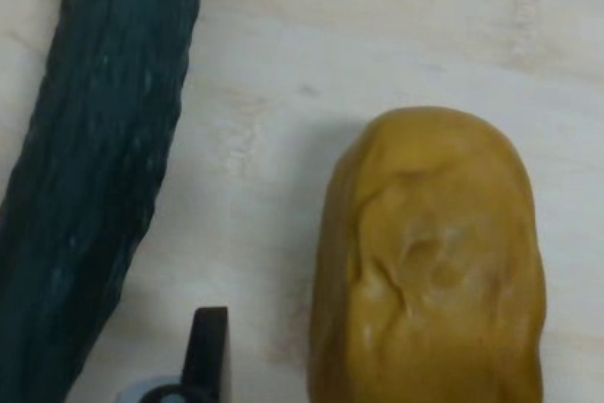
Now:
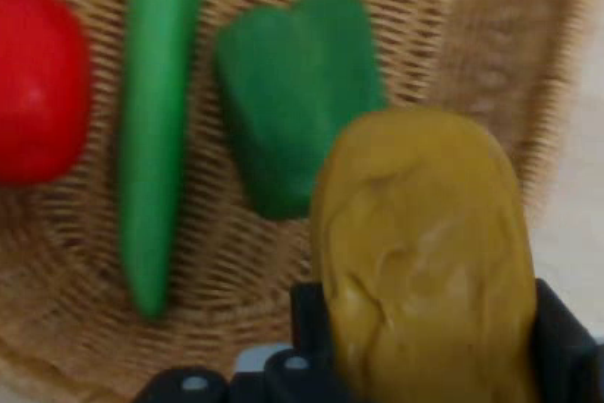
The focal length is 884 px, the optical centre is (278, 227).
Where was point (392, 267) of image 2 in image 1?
moved
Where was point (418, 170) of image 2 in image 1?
moved
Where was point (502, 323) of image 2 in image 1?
moved
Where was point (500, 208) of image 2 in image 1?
moved
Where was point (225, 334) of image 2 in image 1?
out of view
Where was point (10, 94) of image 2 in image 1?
out of view
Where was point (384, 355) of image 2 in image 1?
moved
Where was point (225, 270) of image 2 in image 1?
out of view
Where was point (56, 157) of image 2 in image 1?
out of view
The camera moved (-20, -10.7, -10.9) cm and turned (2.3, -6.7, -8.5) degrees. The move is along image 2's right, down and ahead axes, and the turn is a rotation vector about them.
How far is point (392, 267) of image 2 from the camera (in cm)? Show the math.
Same point in image 1: it moved, so can't triangulate
Depth: about 17.1 cm
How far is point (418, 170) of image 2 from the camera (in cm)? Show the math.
Same point in image 1: it moved, so can't triangulate
Depth: about 17.9 cm
